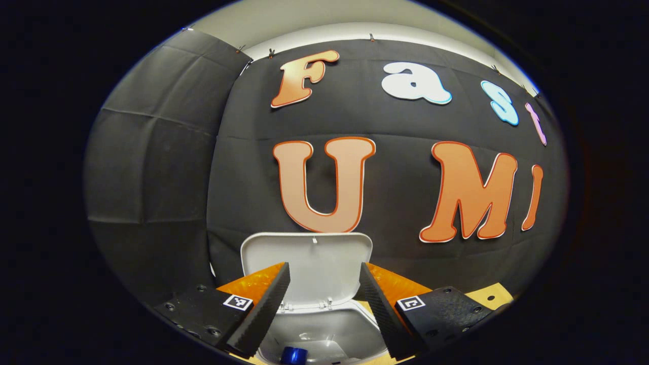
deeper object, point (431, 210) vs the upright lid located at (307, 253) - Point (431, 210).
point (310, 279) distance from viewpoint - 24.6 cm.
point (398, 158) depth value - 43.9 cm.
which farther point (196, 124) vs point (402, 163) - Point (196, 124).
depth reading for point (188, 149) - 48.6 cm.
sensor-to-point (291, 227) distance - 57.5 cm.
